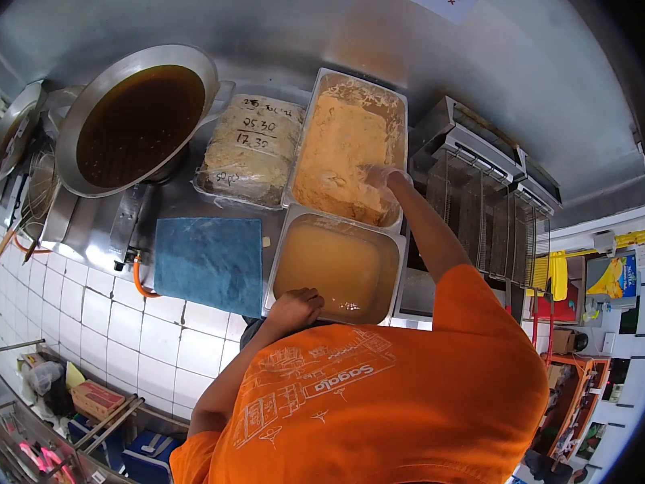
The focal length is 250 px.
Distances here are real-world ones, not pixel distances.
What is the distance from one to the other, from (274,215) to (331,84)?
514mm

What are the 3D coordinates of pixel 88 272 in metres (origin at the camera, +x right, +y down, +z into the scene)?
(-1.737, 0.222, 1.210)

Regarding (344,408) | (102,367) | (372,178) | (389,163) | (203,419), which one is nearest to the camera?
(344,408)

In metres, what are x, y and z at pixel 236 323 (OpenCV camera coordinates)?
(-0.548, 0.524, 1.457)

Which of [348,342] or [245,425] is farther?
[348,342]

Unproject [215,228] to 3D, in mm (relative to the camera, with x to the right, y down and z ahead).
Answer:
(-318, -41, 689)

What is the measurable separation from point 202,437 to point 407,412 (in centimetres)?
32.9

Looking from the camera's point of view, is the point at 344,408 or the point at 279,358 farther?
the point at 279,358

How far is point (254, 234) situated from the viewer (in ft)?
2.319

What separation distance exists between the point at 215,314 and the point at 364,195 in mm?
1199

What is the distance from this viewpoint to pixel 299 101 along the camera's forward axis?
0.868 m

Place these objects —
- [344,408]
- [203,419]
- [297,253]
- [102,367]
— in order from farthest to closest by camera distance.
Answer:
[102,367]
[297,253]
[203,419]
[344,408]

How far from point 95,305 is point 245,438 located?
1.896 metres

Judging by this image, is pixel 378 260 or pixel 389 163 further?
pixel 389 163

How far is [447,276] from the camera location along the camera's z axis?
1.241ft

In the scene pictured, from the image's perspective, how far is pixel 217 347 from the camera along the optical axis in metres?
1.384

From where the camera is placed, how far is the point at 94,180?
425 millimetres

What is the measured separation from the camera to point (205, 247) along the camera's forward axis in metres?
0.669

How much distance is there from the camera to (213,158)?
2.108 ft

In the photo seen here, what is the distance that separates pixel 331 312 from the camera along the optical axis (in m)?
0.700

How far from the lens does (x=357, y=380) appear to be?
257 millimetres

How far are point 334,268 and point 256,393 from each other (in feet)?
1.434

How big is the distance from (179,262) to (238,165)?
1.106 feet
